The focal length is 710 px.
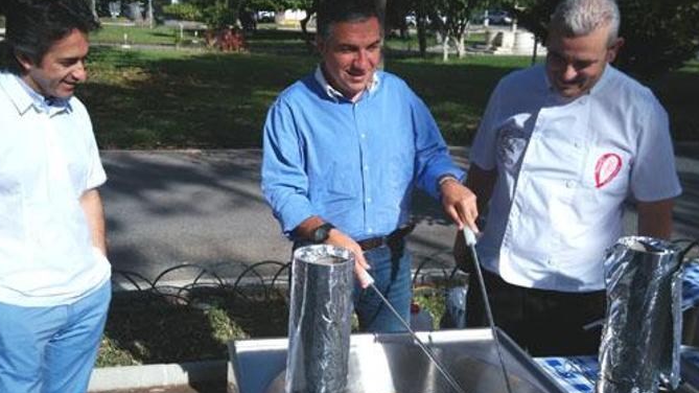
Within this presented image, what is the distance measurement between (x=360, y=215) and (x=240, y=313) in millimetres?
2033

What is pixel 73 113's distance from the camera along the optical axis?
215 centimetres

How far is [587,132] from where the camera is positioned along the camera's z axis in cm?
217

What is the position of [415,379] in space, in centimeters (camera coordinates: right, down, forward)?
(16, 44, 168)

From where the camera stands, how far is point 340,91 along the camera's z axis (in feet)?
7.68

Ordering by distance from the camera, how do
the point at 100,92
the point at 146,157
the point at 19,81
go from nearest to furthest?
the point at 19,81 → the point at 146,157 → the point at 100,92

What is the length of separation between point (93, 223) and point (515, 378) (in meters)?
1.45

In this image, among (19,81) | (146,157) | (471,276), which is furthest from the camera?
(146,157)

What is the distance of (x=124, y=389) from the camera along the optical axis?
330 cm

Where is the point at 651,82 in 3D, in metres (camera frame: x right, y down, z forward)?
(7.18, -2.72, 17.26)

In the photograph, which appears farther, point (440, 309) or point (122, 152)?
point (122, 152)

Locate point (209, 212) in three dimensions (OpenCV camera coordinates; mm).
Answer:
(-1270, 147, 6390)

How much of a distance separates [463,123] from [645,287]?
10.1 metres

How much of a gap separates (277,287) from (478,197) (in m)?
2.28

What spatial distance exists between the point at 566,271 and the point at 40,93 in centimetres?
165

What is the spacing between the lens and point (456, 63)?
75.0ft

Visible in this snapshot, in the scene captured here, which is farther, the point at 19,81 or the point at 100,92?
the point at 100,92

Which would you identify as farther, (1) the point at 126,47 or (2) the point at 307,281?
(1) the point at 126,47

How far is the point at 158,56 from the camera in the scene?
20.7 meters

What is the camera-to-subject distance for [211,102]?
487 inches

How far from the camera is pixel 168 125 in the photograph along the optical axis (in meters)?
9.93

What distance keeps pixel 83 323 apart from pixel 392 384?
107cm

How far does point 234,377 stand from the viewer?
1559mm
